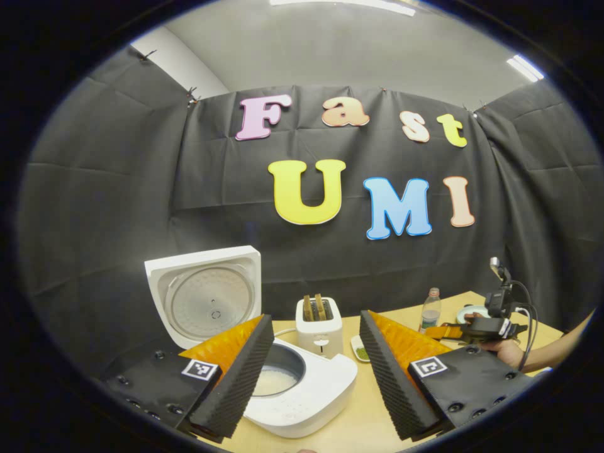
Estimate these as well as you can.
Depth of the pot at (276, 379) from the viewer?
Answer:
About 0.386m
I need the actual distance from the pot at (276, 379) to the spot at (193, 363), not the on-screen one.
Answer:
About 0.507m
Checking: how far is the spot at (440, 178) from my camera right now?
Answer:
About 0.864m
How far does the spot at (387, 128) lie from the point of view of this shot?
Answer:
About 0.884m
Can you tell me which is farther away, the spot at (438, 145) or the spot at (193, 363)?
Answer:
The spot at (438, 145)
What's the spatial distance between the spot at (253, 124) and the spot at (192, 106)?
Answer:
About 0.483m
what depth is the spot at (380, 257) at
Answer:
About 0.891m
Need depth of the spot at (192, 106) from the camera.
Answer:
About 0.889m
